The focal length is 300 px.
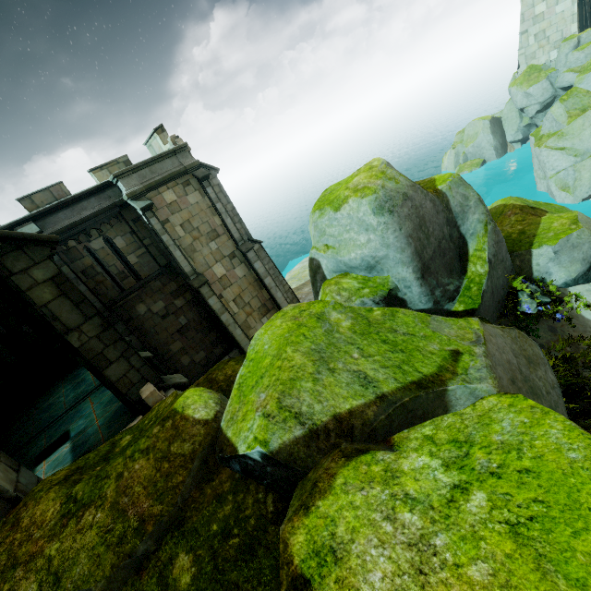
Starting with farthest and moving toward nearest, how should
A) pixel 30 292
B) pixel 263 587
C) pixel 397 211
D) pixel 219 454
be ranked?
pixel 30 292, pixel 397 211, pixel 219 454, pixel 263 587

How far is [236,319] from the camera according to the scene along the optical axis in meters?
18.1

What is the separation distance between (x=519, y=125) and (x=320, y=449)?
173 feet

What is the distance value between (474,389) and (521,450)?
135 cm

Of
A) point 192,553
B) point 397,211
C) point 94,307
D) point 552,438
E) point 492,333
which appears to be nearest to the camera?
point 552,438

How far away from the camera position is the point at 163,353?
16438 millimetres

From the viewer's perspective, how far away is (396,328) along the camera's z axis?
365 centimetres

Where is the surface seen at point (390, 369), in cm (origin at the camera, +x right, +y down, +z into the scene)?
(101, 79, 315)

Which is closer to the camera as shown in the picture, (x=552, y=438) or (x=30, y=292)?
(x=552, y=438)

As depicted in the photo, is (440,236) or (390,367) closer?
(390,367)

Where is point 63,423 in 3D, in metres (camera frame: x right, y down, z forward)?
(-6.75, 3.72, 8.59)

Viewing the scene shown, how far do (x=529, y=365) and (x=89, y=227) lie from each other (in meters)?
17.2

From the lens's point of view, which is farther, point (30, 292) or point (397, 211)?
point (30, 292)

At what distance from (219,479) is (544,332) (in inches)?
269

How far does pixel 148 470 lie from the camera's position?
3414 mm

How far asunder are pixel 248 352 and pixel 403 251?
3.35m

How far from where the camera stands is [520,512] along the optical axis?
1.47m

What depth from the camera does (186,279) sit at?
16.4 metres

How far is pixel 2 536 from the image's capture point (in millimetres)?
3582

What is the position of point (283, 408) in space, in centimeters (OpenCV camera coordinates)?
(-12, 113, 296)

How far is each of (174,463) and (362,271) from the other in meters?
4.40

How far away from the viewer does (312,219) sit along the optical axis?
6453 mm

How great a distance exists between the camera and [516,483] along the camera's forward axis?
1574 millimetres
